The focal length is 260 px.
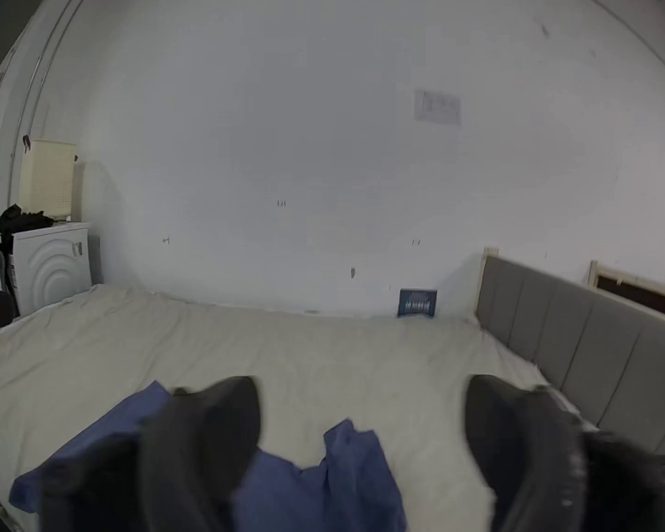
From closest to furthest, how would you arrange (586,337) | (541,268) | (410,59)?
1. (586,337)
2. (410,59)
3. (541,268)

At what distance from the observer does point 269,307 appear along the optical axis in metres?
1.22

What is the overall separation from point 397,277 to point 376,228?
241 mm

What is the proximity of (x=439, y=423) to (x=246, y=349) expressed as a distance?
574 millimetres

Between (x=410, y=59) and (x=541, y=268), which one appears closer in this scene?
(x=410, y=59)

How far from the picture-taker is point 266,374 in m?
0.65

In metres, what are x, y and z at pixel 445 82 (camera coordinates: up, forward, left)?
(0.871, 0.960, -0.503)

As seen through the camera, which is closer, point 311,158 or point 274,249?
point 311,158

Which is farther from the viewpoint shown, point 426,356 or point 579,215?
point 579,215

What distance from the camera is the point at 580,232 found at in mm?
1012

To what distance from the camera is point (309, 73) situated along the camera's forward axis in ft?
3.30

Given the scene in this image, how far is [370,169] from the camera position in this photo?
1.08 m

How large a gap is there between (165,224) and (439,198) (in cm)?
135.2

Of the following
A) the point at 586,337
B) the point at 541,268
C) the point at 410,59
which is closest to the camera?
the point at 586,337

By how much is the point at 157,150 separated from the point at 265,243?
32.03 inches

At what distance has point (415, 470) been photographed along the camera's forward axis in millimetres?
356

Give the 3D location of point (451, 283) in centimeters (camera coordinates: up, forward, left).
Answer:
(-8.6, 113.6, -55.2)

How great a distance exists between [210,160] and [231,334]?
2.658 feet

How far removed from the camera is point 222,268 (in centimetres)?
120.5

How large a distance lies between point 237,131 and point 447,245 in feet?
3.62

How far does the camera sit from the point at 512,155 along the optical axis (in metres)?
0.99

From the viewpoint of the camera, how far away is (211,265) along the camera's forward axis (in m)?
1.21

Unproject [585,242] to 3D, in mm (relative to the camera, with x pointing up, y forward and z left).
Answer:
(132, 1017, -1435)
